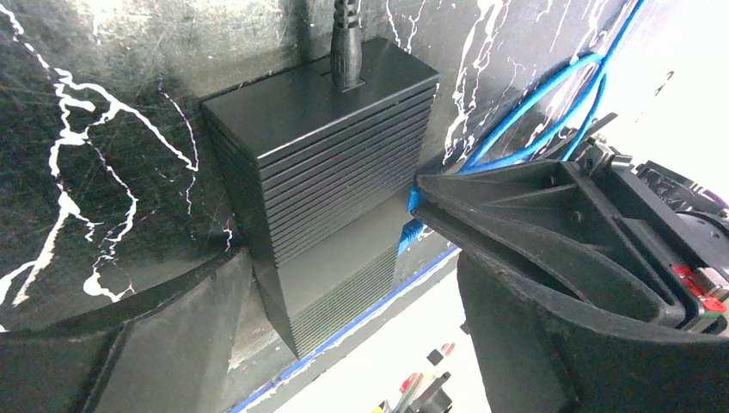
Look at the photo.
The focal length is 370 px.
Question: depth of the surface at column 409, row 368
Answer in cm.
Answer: 69.4 centimetres or so.

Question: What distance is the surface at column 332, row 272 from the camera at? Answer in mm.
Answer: 157 millimetres.

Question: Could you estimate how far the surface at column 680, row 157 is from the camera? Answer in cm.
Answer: 61.0 centimetres or so.

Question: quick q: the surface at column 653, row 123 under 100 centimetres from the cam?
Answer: yes

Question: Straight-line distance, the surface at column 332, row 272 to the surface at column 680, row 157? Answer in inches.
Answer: Roughly 28.3 inches in a straight line.

